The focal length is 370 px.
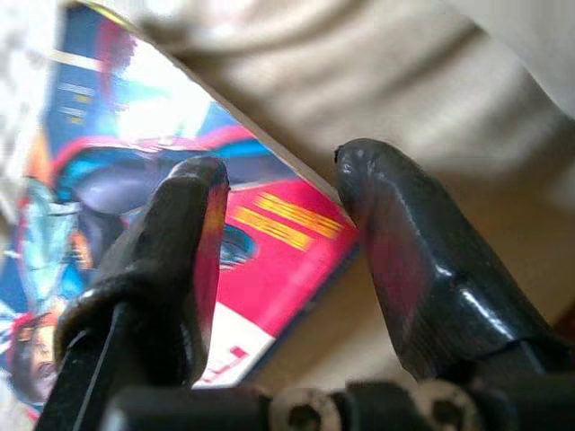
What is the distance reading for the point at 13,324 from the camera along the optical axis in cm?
20.2

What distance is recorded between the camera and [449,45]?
97 millimetres

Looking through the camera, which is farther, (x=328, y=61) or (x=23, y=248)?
(x=23, y=248)

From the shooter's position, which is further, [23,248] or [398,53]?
[23,248]

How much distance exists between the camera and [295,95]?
0.123 m

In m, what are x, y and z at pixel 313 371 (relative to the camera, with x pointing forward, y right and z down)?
(0.127, 0.011, 0.057)

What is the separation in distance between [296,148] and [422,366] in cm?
8.1

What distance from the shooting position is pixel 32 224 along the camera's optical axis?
19.0 centimetres

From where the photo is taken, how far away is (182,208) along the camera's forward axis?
65 millimetres

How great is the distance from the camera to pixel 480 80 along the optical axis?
3.77 inches

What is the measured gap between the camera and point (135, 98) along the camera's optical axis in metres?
0.150

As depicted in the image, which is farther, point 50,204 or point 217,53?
point 50,204

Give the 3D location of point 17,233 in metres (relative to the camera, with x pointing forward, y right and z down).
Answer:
(0.196, -0.146, 0.012)

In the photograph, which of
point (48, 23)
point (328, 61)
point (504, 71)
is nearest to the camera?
point (504, 71)

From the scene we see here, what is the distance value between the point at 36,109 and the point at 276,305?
16.1cm

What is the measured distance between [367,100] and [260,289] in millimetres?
72

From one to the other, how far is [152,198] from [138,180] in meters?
0.091

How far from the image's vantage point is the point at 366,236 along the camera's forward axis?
0.093 m

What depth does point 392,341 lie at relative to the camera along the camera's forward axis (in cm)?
7.4

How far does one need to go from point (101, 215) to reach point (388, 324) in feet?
0.465

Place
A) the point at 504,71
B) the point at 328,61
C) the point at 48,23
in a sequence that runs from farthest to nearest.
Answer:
the point at 48,23 > the point at 328,61 > the point at 504,71

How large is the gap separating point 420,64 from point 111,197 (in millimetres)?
136

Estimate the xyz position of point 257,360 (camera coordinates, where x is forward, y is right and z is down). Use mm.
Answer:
(129, -9, 54)
